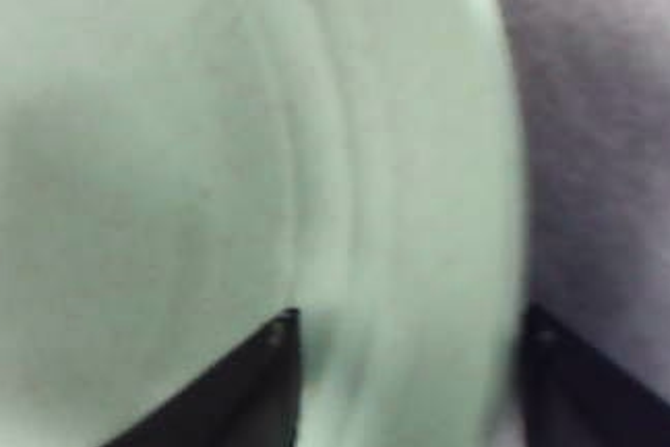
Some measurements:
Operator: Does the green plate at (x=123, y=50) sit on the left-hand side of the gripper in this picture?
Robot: Yes.
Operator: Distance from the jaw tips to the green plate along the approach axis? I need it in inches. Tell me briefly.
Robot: It's 0.6 inches.
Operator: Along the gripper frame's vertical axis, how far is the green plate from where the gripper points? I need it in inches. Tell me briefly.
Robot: 1.5 inches up in the wrist view.
